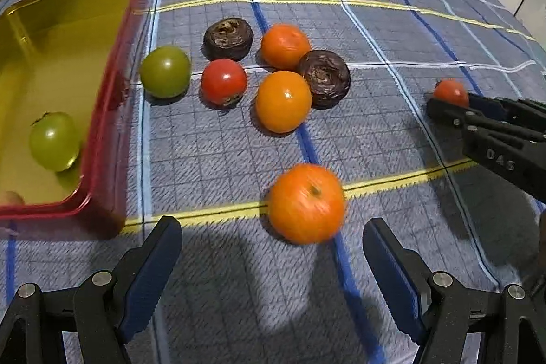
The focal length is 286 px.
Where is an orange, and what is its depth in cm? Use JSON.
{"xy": [306, 203], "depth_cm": 13.1}
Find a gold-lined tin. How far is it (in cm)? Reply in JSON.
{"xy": [110, 90], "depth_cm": 13.7}
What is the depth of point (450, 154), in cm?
19.1
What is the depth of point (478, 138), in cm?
13.3
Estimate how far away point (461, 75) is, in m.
0.249
